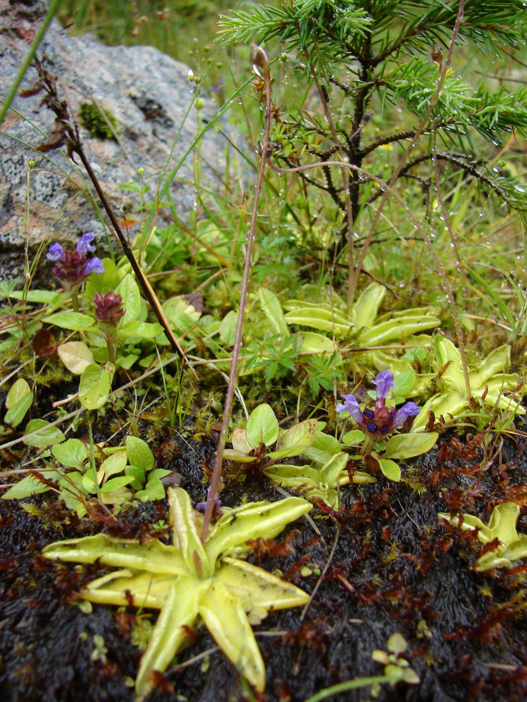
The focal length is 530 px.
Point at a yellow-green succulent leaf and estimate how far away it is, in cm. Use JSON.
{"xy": [119, 553], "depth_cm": 15.0}
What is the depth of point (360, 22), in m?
0.175
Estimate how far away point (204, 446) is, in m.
0.191
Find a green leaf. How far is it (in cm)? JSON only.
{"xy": [253, 524], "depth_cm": 15.9}
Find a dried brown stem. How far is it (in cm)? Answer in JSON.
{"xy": [232, 383], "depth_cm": 14.9}
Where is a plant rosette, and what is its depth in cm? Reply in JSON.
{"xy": [194, 581], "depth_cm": 14.8}
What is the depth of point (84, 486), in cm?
16.9
